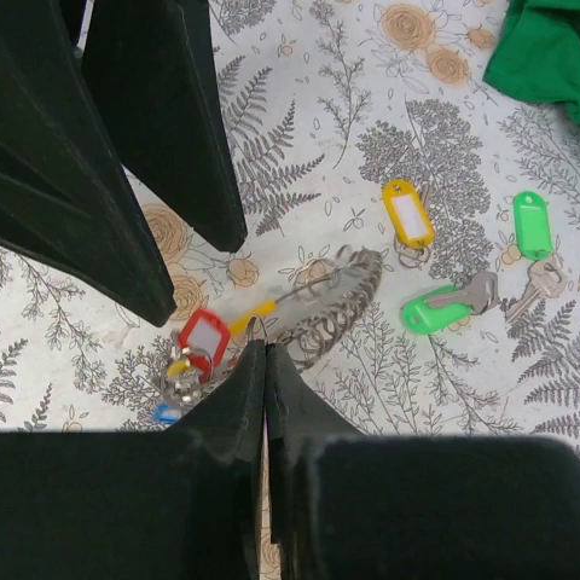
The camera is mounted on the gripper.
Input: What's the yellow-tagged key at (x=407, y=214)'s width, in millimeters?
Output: I'd say 22 millimeters.
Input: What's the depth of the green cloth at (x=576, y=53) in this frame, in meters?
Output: 0.324 meters.
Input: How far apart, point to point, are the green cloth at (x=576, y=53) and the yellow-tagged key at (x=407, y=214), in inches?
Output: Straight line: 6.9 inches.
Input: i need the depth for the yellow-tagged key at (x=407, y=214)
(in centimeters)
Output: About 29.4 centimeters from the camera.
